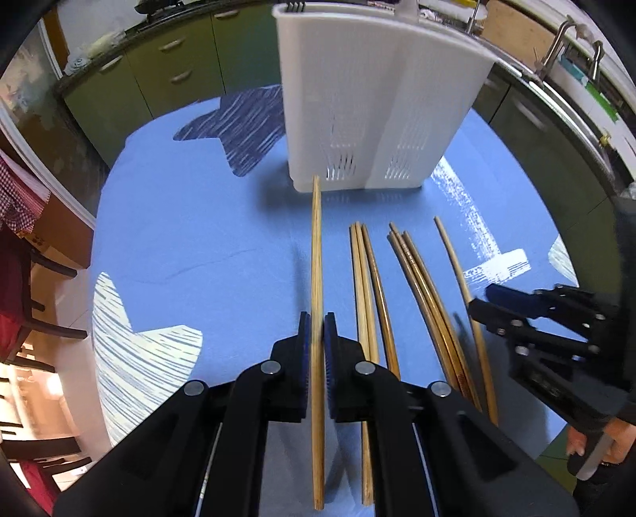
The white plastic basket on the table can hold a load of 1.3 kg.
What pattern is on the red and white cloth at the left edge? A small checked pattern
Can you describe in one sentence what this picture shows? A black gripper holds a wooden chopstick over a blue-covered table with more chopsticks and a white plastic basket on it, in a kitchen with green cabinets.
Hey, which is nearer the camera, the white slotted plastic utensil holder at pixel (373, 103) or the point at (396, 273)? That's the white slotted plastic utensil holder at pixel (373, 103).
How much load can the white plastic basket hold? 1.3 kg
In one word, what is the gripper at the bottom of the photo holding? Chopstick
